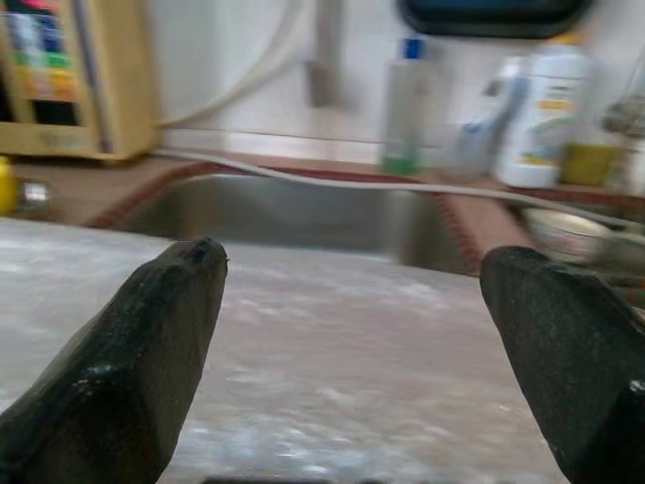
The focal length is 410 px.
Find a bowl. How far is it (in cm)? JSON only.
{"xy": [571, 239], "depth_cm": 51.7}
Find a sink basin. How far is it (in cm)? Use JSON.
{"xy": [393, 226], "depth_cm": 63.8}
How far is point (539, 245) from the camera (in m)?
0.535
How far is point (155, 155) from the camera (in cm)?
67.4
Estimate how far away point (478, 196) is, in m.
0.583
